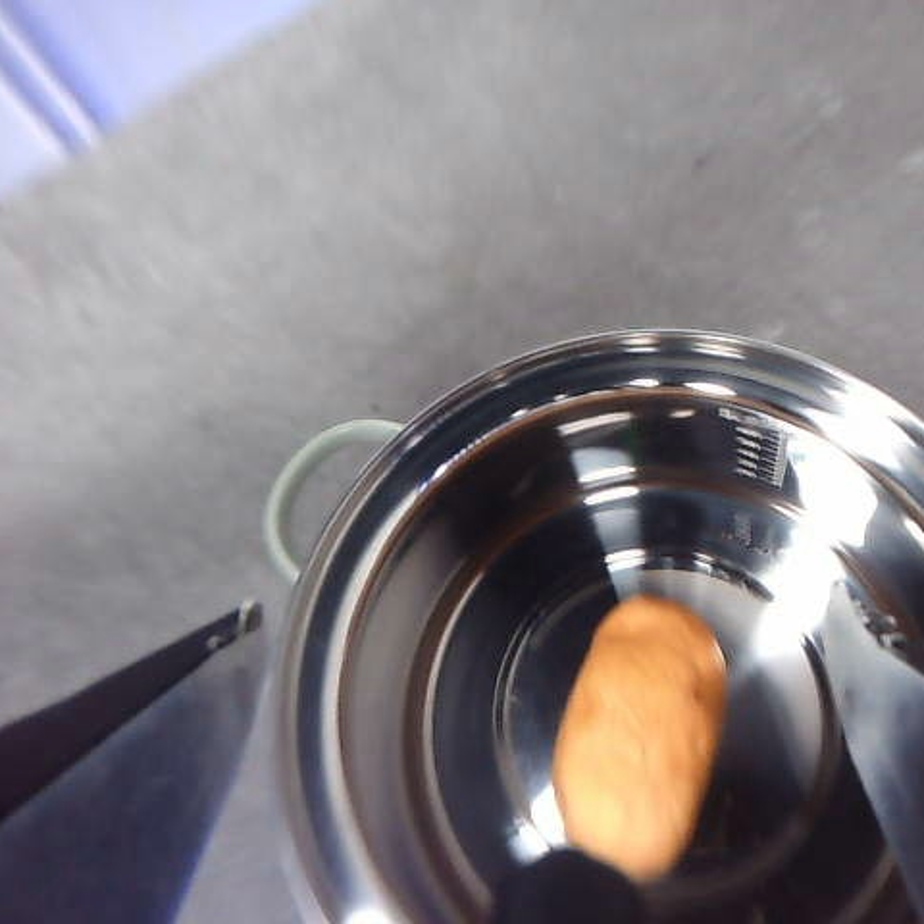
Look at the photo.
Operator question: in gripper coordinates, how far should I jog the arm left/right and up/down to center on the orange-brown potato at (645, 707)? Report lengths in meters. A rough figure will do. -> 0.03 to the right, then 0.11 down
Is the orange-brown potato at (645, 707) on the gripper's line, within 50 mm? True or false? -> false
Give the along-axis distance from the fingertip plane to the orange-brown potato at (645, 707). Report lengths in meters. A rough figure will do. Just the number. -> 0.12
